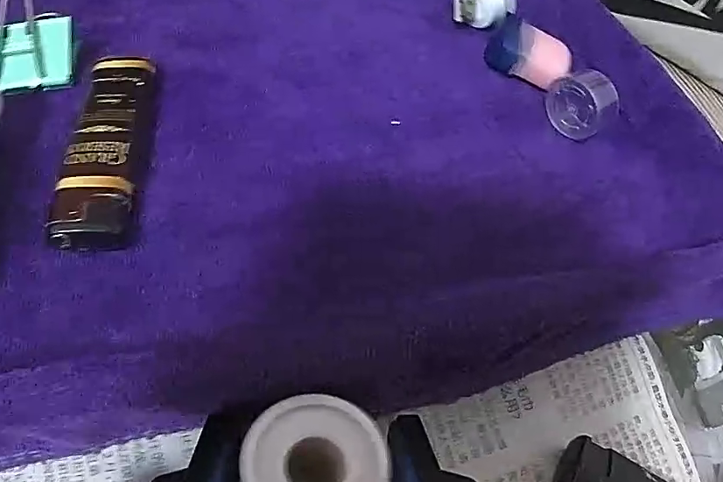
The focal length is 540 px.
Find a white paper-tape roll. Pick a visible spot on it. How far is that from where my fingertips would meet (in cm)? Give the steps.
Where the fingertips would meet: at (312, 432), depth ≈ 13.1 cm
White paper-tape roll: at (313, 461), depth ≈ 10.8 cm
Ahead = object depth - fingertip depth = 10.8 - 13.1 = -2.3 cm
Right of the fingertips ≈ 0.0 cm
Down from the fingertips ≈ 0.0 cm
Distance = sqrt(ahead^2 + right^2 + down^2) = sqrt((-2.3)^2 + 0.0^2 + 0.0^2) = 2.3 cm
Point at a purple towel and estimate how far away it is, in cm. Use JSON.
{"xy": [367, 216], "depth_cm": 16.1}
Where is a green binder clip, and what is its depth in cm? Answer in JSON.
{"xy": [26, 54], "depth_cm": 16.2}
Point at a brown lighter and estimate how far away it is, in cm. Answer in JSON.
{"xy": [104, 160], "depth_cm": 14.4}
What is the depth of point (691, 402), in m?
0.151
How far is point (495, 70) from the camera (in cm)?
21.2
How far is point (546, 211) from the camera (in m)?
0.175
